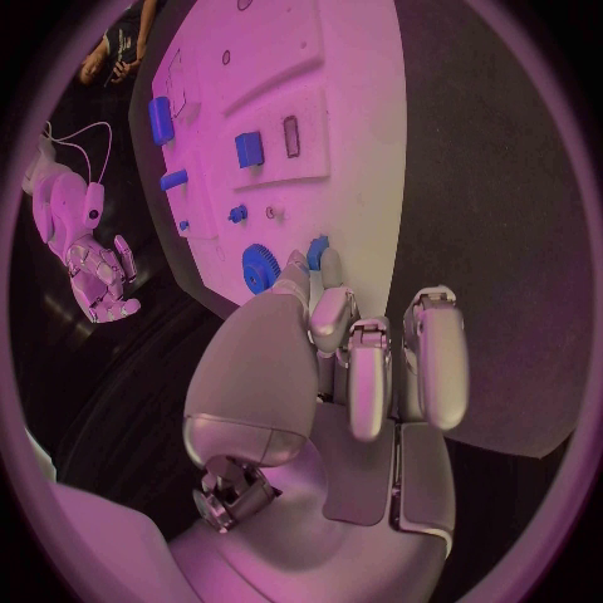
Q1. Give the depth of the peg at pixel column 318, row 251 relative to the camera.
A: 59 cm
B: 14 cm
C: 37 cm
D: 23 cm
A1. B

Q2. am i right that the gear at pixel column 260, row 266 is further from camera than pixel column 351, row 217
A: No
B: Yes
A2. B

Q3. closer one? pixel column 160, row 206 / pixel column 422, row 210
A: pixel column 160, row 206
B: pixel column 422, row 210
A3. B

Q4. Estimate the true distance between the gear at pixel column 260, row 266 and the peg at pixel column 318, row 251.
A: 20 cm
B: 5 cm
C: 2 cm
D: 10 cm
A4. D

